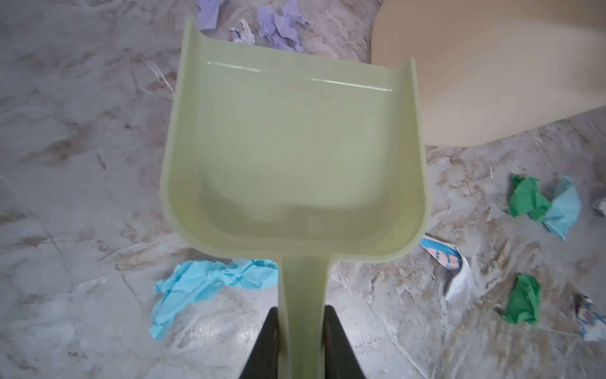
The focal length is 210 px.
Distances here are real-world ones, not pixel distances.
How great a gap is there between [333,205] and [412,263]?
0.698ft

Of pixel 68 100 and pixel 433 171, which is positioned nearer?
pixel 68 100

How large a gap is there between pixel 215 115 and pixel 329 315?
0.106 meters

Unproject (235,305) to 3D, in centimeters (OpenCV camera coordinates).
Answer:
(-6.9, 10.7, 23.1)

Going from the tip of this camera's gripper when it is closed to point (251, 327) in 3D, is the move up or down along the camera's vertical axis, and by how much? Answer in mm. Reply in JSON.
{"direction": "down", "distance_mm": 79}

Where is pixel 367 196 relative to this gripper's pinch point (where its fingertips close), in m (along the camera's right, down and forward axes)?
(0.039, -0.052, 0.025)

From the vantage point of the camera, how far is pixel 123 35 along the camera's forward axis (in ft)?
0.771

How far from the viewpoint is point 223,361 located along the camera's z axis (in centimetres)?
22.3

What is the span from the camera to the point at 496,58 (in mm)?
142

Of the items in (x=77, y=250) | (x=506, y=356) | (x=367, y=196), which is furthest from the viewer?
(x=506, y=356)

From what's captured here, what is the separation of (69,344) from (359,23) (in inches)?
18.66

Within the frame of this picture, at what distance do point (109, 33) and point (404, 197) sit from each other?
0.335m

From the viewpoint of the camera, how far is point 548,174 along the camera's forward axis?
329mm

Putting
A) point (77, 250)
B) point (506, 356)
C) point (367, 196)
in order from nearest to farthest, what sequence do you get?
1. point (367, 196)
2. point (77, 250)
3. point (506, 356)

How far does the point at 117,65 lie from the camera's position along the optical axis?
0.231 m

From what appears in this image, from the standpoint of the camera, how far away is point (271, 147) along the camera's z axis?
4.61 inches

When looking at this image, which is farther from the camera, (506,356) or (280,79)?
(506,356)

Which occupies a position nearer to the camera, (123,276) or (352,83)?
(352,83)

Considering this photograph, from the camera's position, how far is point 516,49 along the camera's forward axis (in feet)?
0.434

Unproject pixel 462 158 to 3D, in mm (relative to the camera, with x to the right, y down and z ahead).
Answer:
(233, -55, 302)

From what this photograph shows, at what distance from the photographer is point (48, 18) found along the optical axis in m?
0.224

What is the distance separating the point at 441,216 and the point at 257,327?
267 mm

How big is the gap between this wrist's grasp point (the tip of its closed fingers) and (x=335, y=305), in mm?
173

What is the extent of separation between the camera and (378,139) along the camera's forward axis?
12.4 cm

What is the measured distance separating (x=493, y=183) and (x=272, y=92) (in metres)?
0.352

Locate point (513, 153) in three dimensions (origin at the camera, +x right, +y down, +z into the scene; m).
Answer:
(0.323, -0.066, 0.321)

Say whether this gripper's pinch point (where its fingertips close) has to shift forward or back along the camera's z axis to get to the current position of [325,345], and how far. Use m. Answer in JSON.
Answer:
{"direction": "back", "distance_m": 0.024}
